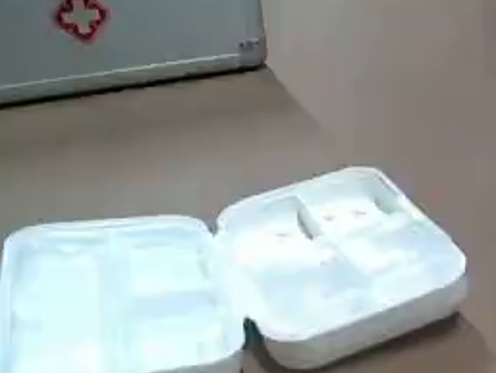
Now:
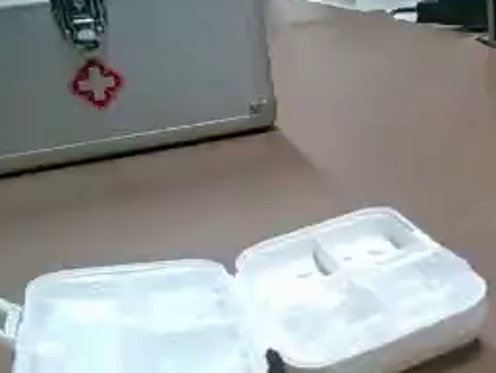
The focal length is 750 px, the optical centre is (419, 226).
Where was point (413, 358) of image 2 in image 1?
[392, 331]
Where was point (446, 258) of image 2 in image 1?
[428, 228]
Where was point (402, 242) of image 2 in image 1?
[386, 206]
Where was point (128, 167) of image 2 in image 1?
[113, 104]
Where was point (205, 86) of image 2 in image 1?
[193, 21]
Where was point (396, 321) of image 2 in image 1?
[375, 295]
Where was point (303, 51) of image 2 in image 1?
out of view
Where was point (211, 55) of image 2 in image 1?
out of view
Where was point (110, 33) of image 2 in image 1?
out of view
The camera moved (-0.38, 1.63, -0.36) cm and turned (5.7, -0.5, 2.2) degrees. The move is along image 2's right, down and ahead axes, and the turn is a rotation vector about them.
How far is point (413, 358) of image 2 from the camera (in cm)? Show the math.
Same point in image 1: (392, 331)
Lens distortion: small
With the camera's turn undone = (392, 331) rotated by (-5.7, 0.5, -2.2) degrees = (404, 409)
Disparity in y = 409 - 358 = 51 px
Pixels from centre = 409 - 226 = 183 px
Depth = (focal length · move down - pixels from centre · move ahead) / disparity = (750 · 1.63 - 183 · (-0.36)) / 51 = (1222.5 - (-65.88)) / 51 = 1288.38 / 51 = 25.3 cm
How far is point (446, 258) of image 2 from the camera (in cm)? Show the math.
Same point in image 1: (428, 228)
Lens distortion: small
With the camera's turn undone = (428, 228) rotated by (-5.7, 0.5, -2.2) degrees = (436, 302)
Disparity in y = 302 - 258 = 44 px
Pixels from centre = 302 - 226 = 76 px
Depth = (focal length · move down - pixels from centre · move ahead) / disparity = (750 · 1.63 - 76 · (-0.36)) / 44 = (1222.5 - (-27.36)) / 44 = 1249.86 / 44 = 28.4 cm
